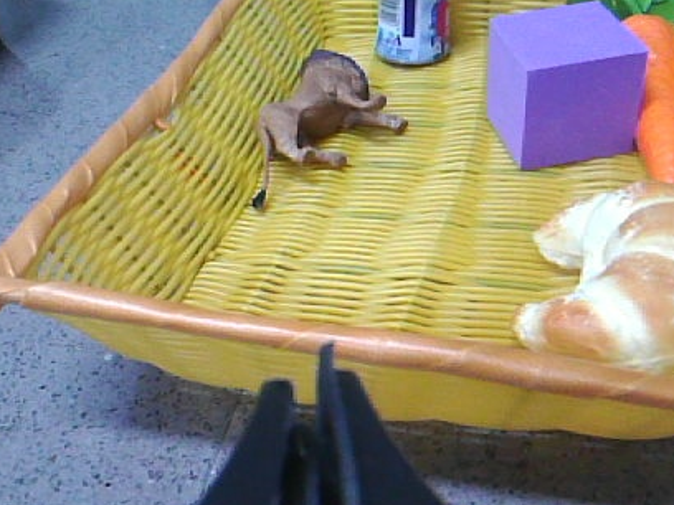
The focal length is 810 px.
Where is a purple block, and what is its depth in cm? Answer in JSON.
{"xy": [564, 71], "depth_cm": 38.6}
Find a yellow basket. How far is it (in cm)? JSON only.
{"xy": [398, 256], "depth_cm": 36.7}
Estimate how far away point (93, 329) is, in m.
0.276
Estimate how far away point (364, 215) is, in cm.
39.7
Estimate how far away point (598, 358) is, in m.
0.269
